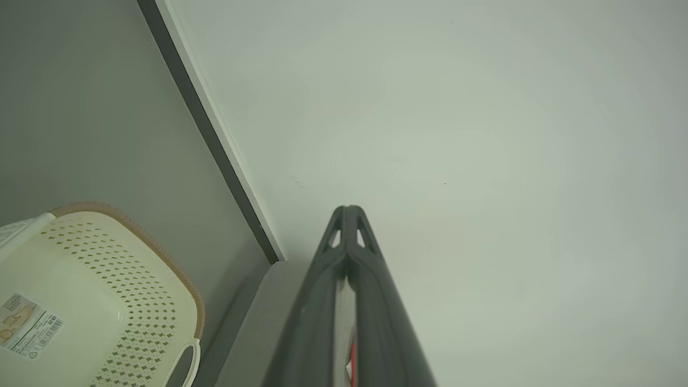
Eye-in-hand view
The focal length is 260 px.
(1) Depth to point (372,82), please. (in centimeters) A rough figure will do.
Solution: ~54 cm
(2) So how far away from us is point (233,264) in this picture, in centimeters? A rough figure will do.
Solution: ~74 cm
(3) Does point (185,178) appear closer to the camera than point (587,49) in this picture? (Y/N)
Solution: N
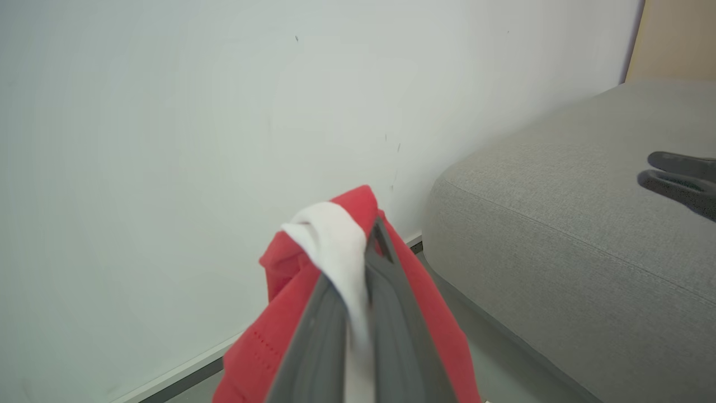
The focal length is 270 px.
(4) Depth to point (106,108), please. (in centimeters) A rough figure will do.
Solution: ~34 cm
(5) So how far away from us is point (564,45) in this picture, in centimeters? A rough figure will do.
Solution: ~81 cm
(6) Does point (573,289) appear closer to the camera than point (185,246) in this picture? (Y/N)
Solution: Y
